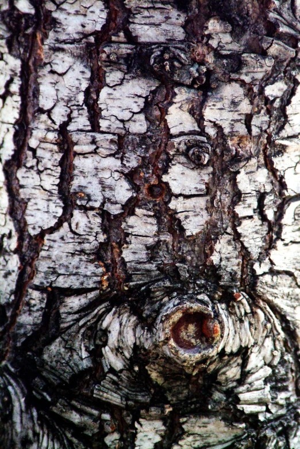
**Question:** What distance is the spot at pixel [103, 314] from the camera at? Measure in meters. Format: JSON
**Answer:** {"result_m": 0.351}

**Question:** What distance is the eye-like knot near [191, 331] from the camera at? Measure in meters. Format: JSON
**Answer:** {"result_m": 0.340}

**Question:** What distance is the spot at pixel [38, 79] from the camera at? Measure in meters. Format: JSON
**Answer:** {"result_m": 0.336}

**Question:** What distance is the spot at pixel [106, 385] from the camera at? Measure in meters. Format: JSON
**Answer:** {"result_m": 0.348}

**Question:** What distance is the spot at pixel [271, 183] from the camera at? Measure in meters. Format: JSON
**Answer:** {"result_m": 0.353}

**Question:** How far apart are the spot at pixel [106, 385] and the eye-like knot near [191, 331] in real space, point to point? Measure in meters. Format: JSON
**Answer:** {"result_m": 0.063}

